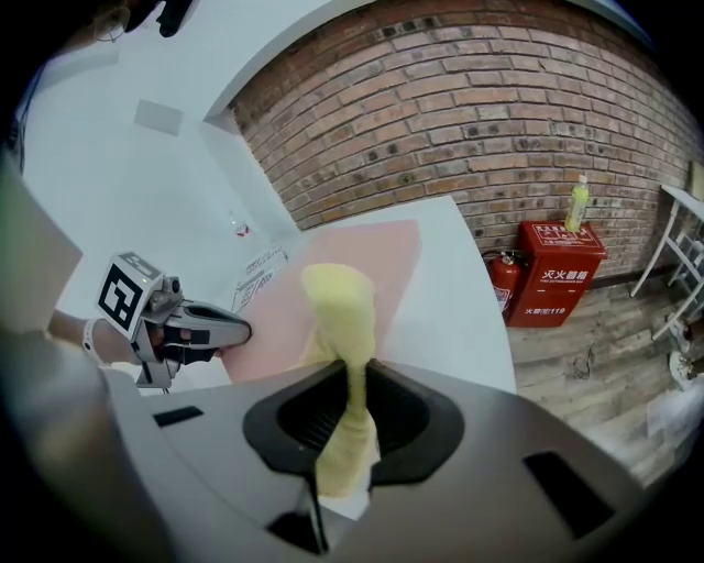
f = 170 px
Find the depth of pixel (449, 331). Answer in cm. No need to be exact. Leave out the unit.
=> 17
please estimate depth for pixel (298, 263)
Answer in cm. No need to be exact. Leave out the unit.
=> 30
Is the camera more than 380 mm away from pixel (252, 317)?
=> no
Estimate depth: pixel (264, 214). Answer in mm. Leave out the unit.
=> 705
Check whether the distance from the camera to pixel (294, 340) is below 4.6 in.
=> no
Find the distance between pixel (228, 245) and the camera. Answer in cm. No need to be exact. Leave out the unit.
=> 58
